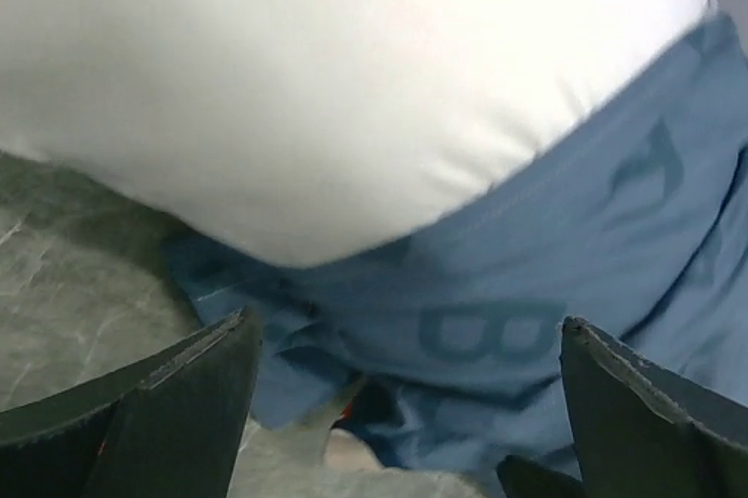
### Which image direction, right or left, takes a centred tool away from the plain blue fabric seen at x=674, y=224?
left

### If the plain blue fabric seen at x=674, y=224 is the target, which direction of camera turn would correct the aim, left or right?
right

